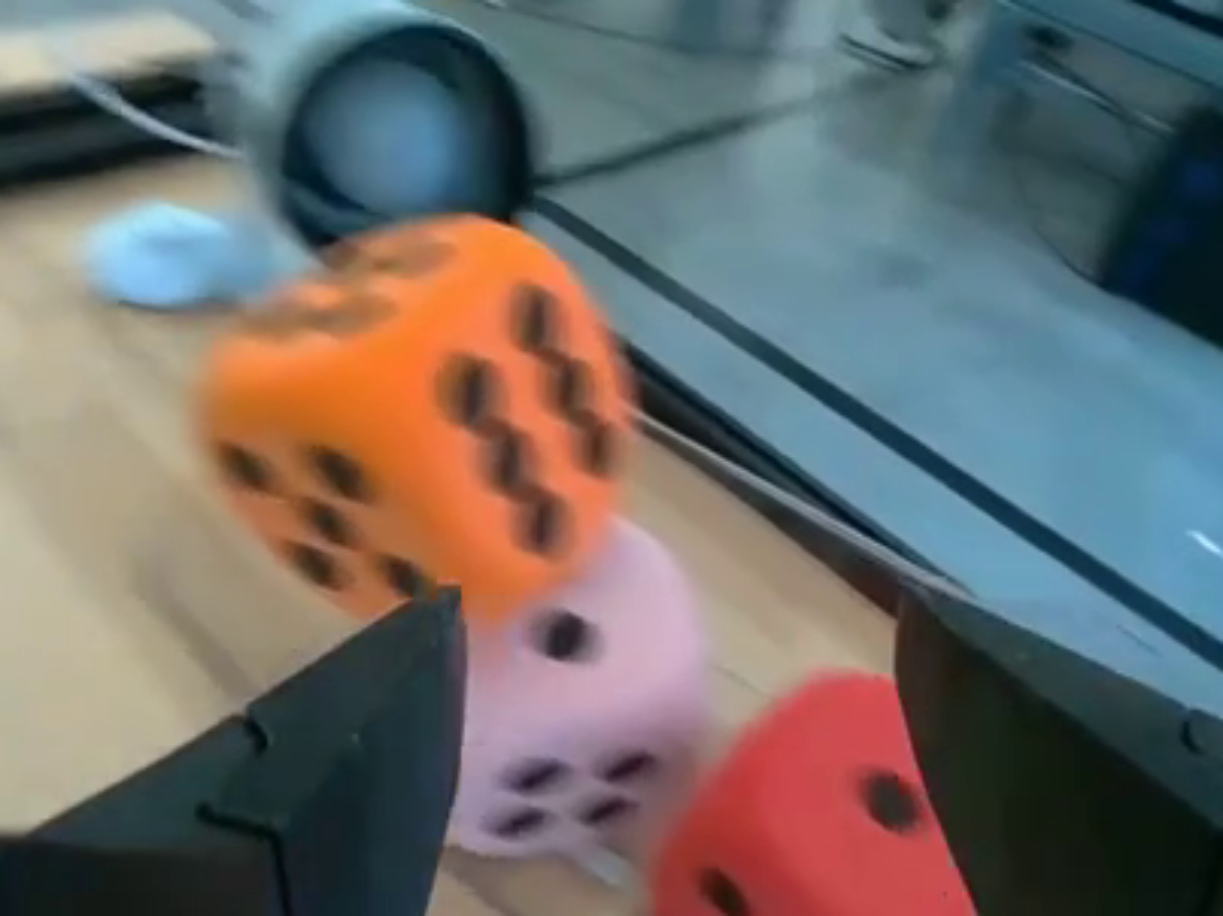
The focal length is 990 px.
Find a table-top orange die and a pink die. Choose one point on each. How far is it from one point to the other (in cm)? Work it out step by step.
Table-top orange die: pixel (414, 386), depth ≈ 20.8 cm
Pink die: pixel (584, 683), depth ≈ 26.2 cm
Difference in the image plane ≈ 8.3 cm
Depth difference = 26.2 − 20.8 = 5.4 cm
Total distance = √(difference in the image plane² + depth difference²) = √(8.3² + 5.4²) = 9.9 cm
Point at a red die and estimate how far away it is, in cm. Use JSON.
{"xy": [805, 887], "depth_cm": 23.1}
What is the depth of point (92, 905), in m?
0.041
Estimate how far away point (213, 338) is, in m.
0.456
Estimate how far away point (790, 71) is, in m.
3.090
